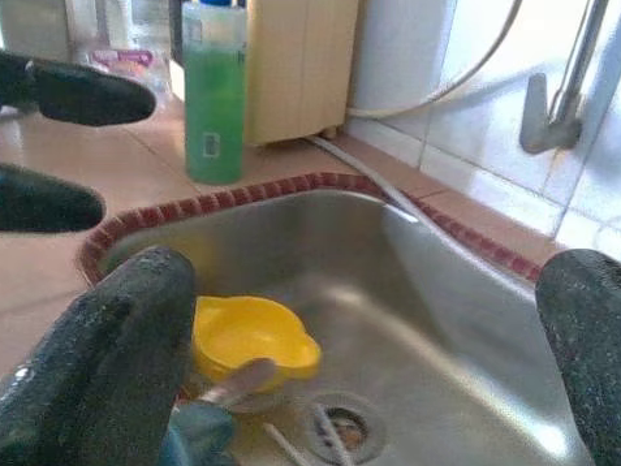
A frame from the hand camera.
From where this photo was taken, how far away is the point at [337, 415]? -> The depth is 506 millimeters.
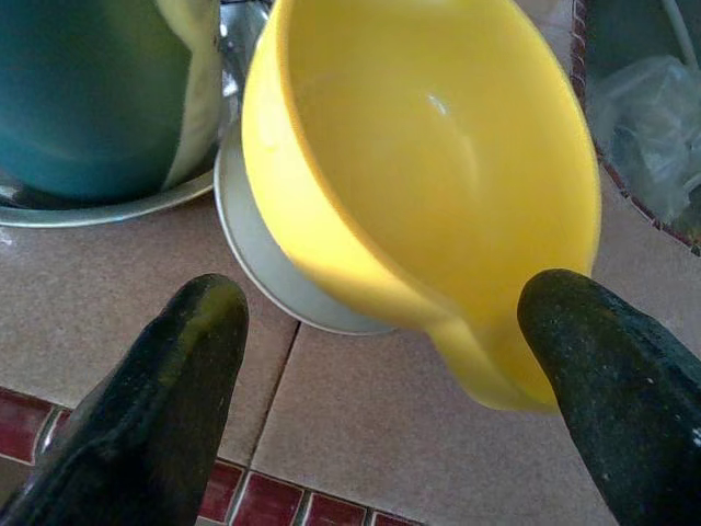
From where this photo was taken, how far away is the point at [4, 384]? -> The depth is 131 millimeters.
